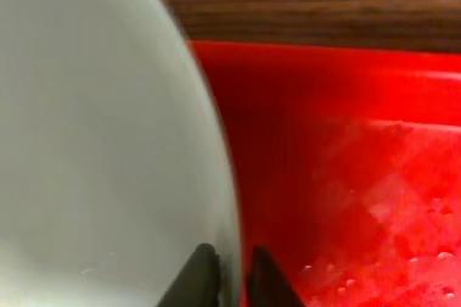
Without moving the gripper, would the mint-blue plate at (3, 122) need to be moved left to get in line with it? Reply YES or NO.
NO

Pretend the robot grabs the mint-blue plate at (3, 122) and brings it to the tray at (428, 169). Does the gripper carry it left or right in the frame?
right

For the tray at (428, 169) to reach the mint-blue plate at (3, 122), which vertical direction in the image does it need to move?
up

